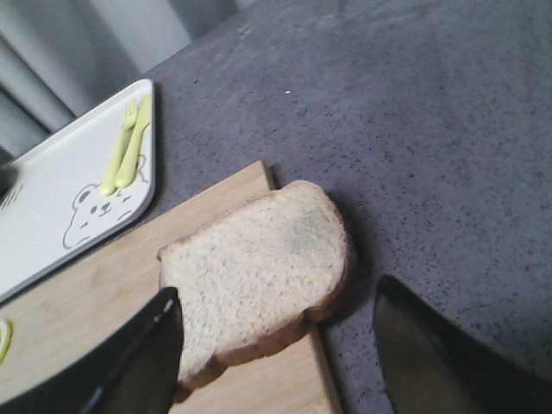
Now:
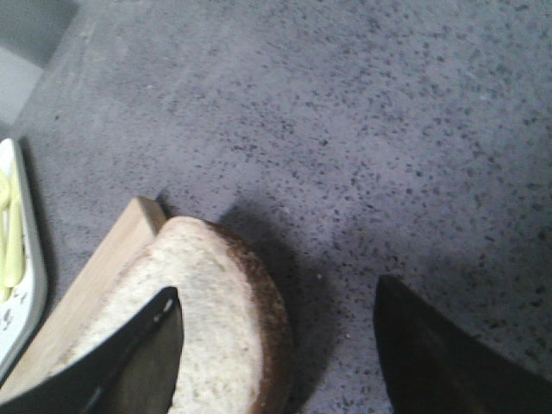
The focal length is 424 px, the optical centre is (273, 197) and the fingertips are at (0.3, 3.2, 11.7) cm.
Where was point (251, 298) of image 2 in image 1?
[343, 239]
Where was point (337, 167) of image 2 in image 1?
[415, 193]
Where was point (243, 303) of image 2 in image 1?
[337, 241]
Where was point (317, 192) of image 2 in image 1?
[395, 202]
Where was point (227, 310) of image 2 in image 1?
[324, 242]
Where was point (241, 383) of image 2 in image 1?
[322, 282]
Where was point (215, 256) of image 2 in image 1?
[324, 211]
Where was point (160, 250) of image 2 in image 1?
[283, 196]
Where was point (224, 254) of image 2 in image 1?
[332, 211]
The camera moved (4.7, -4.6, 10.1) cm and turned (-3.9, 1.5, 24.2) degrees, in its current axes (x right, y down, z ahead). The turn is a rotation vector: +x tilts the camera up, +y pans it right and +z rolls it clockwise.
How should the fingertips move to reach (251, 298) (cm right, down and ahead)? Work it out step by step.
Same point in image 1: (343, 239)
Lens distortion: small
Corrected for the turn = (343, 239) rotated by (3.9, -1.5, -24.2) degrees = (337, 181)
Shift in y = 181 - 298 = -117 px
Pixels from centre = 181 - 197 = -16 px
Depth = (focal length * move down - pixels from centre * move ahead) / shift = (424 * (-4.6) - (-16) * 10.1) / (-117) = (-1950.4 - (-161.6)) / (-117) = -1788.8 / (-117) = 15.3 cm
Right of the camera = (x - centre x) * depth / focal length = (251 - 273) * 15.3 / 424 = -0.8 cm
Down from the camera = (y - centre y) * depth / focal length = (298 - 197) * 15.3 / 424 = 3.6 cm
Offset = (right, down, depth) - fingertips = (-0.8, 3.6, 15.3) - (0.3, 3.2, 11.7) = (-1.1, 0.4, 3.6) cm
Between the fingers? no
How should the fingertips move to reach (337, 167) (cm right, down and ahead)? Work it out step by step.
Same point in image 1: (415, 193)
Lens distortion: small
Corrected for the turn = (415, 193) rotated by (3.9, -1.5, -24.2) degrees = (384, 109)
Shift in y = 109 - 167 = -58 px
Pixels from centre = 109 - 197 = -88 px
Depth = (focal length * move down - pixels from centre * move ahead) / shift = (424 * (-4.6) - (-88) * 10.1) / (-58) = (-1950.4 - (-888.8)) / (-58) = -1061.6 / (-58) = 18.3 cm
Right of the camera = (x - centre x) * depth / focal length = (337 - 273) * 18.3 / 424 = 2.8 cm
Down from the camera = (y - centre y) * depth / focal length = (167 - 197) * 18.3 / 424 = -1.3 cm
Offset = (right, down, depth) - fingertips = (2.8, -1.3, 18.3) - (0.3, 3.2, 11.7) = (2.5, -4.5, 6.6) cm
Between the fingers? no
